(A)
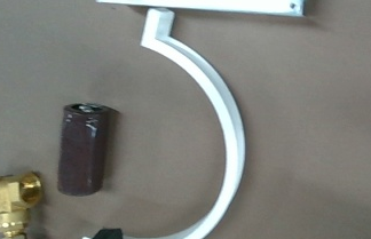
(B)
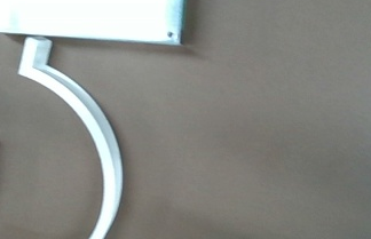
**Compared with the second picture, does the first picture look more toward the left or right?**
left

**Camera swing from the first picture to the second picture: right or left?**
right

